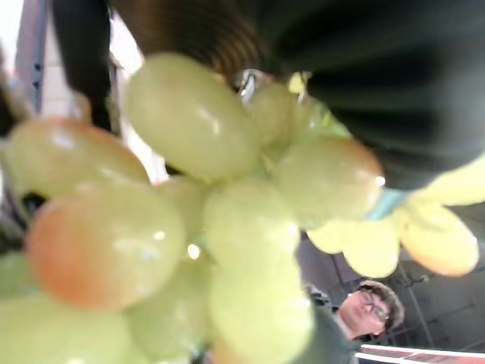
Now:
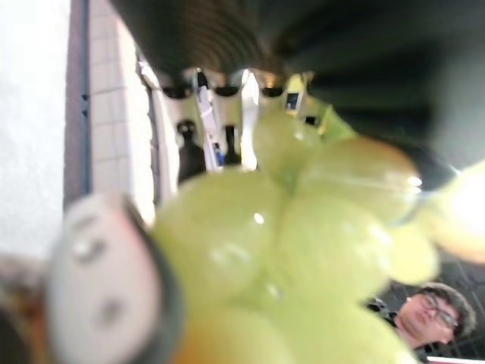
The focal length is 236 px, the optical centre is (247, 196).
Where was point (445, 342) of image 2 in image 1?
[378, 333]
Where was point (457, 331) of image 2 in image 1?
[387, 324]
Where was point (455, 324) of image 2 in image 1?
[386, 318]
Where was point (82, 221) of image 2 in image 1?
out of view
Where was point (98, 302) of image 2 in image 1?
out of view
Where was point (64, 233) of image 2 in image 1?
out of view
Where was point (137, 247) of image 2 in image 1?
out of view
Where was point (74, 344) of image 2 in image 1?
out of view
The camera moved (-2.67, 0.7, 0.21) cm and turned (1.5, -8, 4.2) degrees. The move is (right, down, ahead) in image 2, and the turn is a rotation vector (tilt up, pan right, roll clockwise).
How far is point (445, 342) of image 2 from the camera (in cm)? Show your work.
In image 1: (378, 333)
Lens distortion: small
Without the rotation = (378, 333) rotated by (-1.5, 8, -4.2) degrees = (439, 343)
Disparity in x = 439 - 445 = -6 px, too small to triangulate
Depth by eye ≈ 76.3 cm
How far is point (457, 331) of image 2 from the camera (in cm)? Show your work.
In image 1: (387, 324)
Lens distortion: small
Without the rotation = (387, 324) rotated by (-1.5, 8, -4.2) degrees = (449, 333)
Disparity in x = 449 - 457 = -8 px, too small to triangulate
Depth by eye ≈ 74.4 cm
